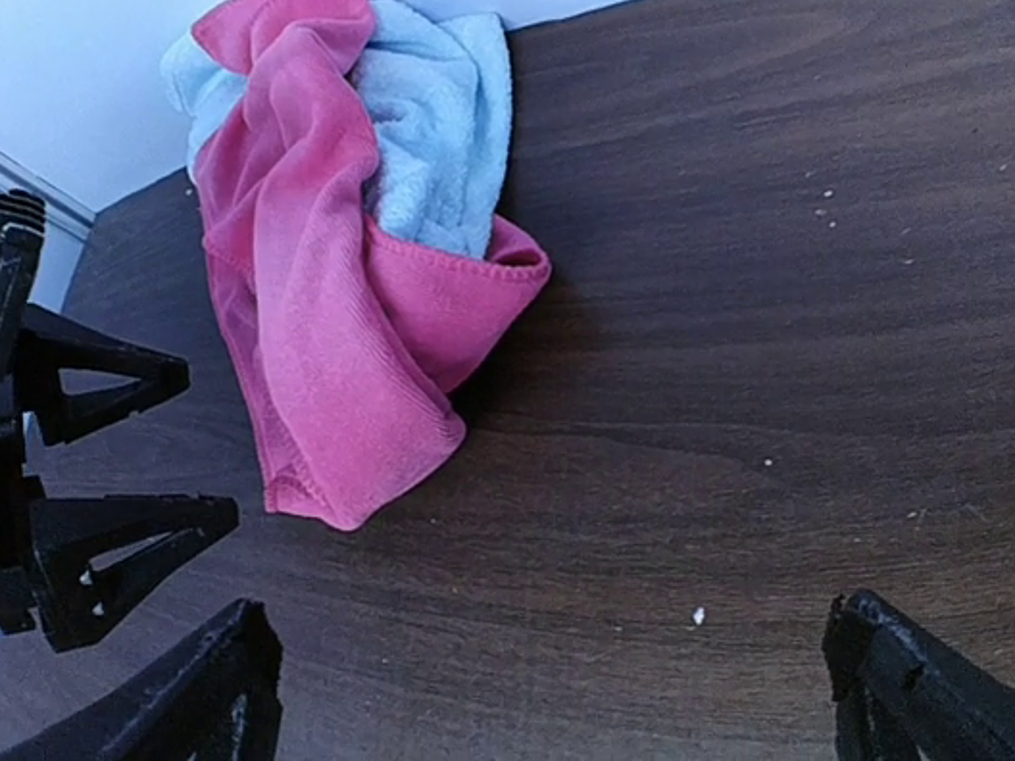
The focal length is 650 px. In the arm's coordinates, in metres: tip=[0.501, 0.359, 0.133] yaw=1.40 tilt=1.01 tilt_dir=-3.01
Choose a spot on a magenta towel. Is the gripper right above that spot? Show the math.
Magenta towel: pixel (352, 327)
Where the gripper would land: (712, 635)
Gap right in the image ≈ -0.088 m
Gap up in the image ≈ 0.096 m
Image right, in the arm's axes = (cos(yaw), sin(yaw)) = (cos(1.40), sin(1.40)) = (0.170, 0.985)
Image up, in the arm's axes = (-sin(yaw), cos(yaw)) = (-0.985, 0.170)
Move = gap right × image right + gap up × image up = -0.088 × (0.170, 0.985) + 0.096 × (-0.985, 0.170) = (-0.110, -0.070) m
New position = tip + move = (0.501, 0.359) + (-0.110, -0.070) = (0.391, 0.289) m
Distance to move = √((-0.110)² + (-0.070)²) = 0.130 m
Lined up (within 0.02 m)? 0.130 ≥ 0.02, so no
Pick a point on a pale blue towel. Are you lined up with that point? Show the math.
Pale blue towel: pixel (433, 83)
Where the gripper would land: (712, 635)
Gap right in the image ≈ -0.090 m
Gap up in the image ≈ 0.237 m
Image right, in the arm's axes = (cos(yaw), sin(yaw)) = (cos(1.40), sin(1.40)) = (0.170, 0.985)
Image up, in the arm's axes = (-sin(yaw), cos(yaw)) = (-0.985, 0.170)
Move = gap right × image right + gap up × image up = -0.090 × (0.170, 0.985) + 0.237 × (-0.985, 0.170) = (-0.249, -0.048) m
New position = tip + move = (0.501, 0.359) + (-0.249, -0.048) = (0.252, 0.311) m
Distance to move = √((-0.249)² + (-0.048)²) = 0.254 m
Lined up (within 0.02 m)? 0.254 ≥ 0.02, so no
